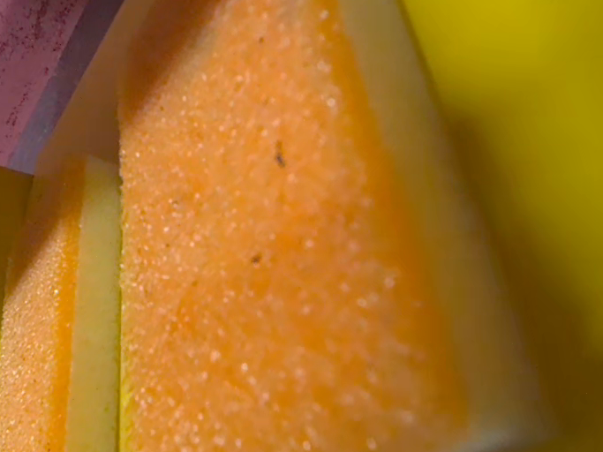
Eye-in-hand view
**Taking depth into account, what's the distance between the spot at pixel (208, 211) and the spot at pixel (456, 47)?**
Approximately 4 cm.

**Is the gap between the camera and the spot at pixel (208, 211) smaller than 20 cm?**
Yes.

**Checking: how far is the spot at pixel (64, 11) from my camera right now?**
Approximately 39 cm.

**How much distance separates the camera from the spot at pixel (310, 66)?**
Approximately 9 cm.

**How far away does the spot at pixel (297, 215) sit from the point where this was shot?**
Approximately 8 cm.

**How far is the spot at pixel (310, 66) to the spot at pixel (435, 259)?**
Approximately 3 cm.

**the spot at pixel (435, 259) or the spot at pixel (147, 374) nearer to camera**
The spot at pixel (435, 259).

